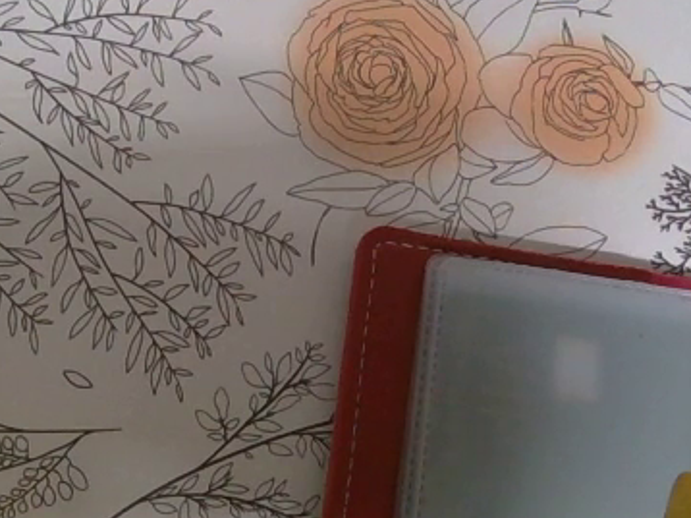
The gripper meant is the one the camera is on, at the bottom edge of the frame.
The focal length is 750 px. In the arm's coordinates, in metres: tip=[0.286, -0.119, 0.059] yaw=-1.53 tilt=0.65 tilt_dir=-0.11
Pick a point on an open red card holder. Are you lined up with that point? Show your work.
Open red card holder: pixel (348, 503)
Spot straight below the gripper: (268, 469)
Error right in the picture ≈ 0.015 m
Error up in the picture ≈ -0.007 m
Picture right, in the arm's axes = (cos(yaw), sin(yaw)) = (cos(-1.53), sin(-1.53)) = (0.041, -0.999)
Picture up, in the arm's axes = (-sin(yaw), cos(yaw)) = (0.999, 0.041)
Move = error right · picture right + error up · picture up = 0.015 · (0.041, -0.999) + (-0.007) · (0.999, 0.041) = (-0.006, -0.015) m
New position = tip + move = (0.286, -0.119) + (-0.006, -0.015) = (0.280, -0.134) m
Distance to move = √((-0.006)² + (-0.015)²) = 0.016 m
Lined up (within 0.02 m)? 0.016 < 0.02, so yes
